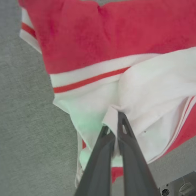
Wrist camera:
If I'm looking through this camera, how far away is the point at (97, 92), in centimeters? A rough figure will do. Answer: 13 centimeters
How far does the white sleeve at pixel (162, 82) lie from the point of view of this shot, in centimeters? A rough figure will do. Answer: 12 centimeters
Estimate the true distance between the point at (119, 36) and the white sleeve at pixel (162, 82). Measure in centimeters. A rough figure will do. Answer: 6 centimeters
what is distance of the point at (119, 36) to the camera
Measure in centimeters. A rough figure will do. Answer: 12 centimeters
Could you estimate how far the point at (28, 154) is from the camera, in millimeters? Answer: 148 millimeters
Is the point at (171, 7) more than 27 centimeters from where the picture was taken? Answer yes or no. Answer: no
